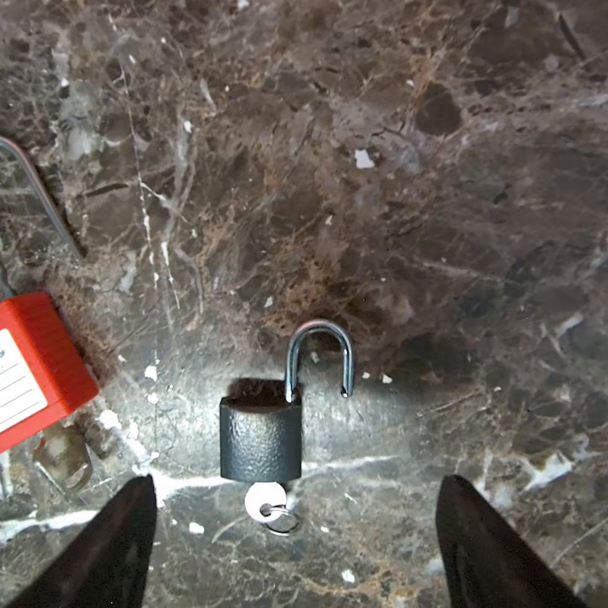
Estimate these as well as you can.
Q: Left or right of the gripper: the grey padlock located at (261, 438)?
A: left
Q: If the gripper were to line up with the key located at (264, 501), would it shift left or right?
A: left
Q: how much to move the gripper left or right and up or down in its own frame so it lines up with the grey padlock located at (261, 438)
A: 1.1 centimeters to the left and 2.7 centimeters down
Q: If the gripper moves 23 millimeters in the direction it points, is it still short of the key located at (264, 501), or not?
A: yep
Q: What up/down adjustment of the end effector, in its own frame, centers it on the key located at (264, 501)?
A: 6.1 centimeters down
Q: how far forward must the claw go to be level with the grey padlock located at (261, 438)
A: around 4.2 centimeters
